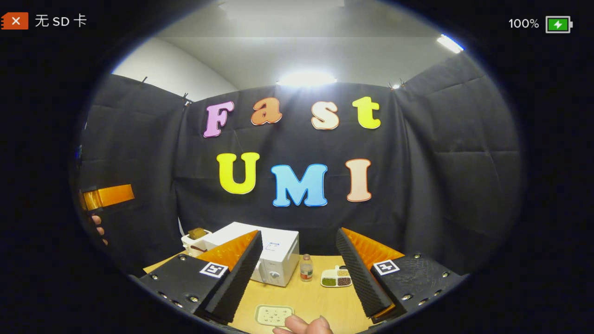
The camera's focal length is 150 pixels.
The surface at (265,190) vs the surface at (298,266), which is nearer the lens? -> the surface at (298,266)
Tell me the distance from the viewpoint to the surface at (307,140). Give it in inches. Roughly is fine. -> 35 in
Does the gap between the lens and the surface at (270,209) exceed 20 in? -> yes
